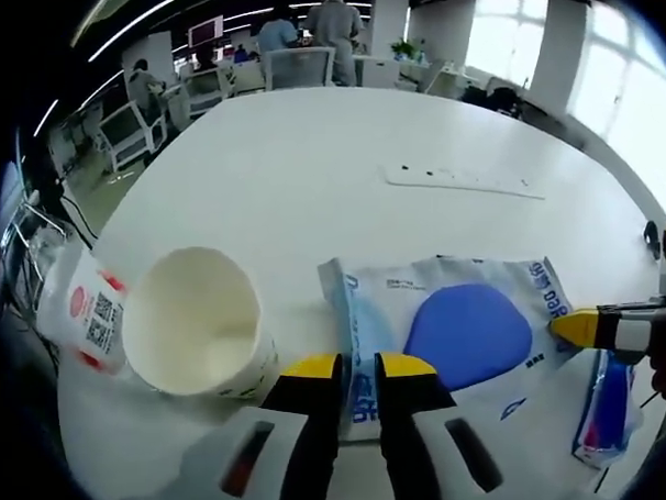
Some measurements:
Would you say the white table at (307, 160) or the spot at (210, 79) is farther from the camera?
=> spot at (210, 79)
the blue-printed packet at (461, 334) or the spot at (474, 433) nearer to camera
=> spot at (474, 433)
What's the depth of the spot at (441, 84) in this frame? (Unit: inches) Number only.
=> 83.8
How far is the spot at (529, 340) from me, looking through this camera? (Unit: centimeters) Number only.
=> 12.4
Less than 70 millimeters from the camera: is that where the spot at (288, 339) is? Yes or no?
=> No.
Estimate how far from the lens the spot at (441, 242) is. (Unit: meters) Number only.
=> 0.203
